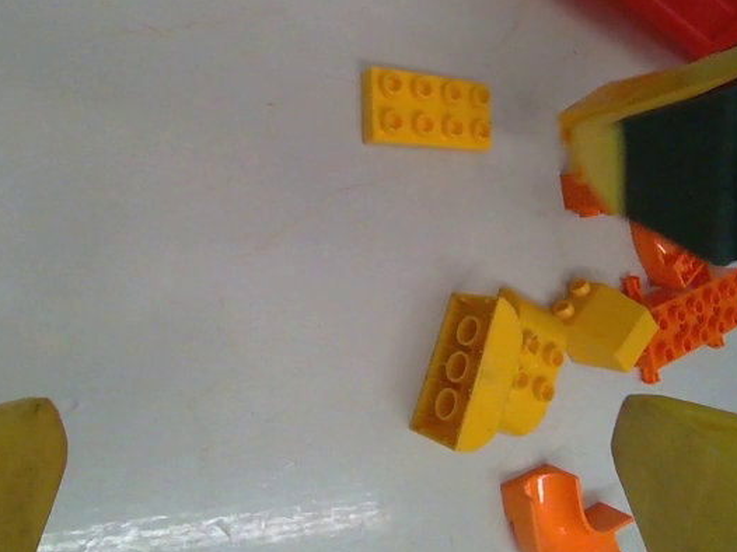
fingertip offset to the yellow brick at (416, 109) (centimetres; use signs: + is left and up and forward): -4, 1, 17
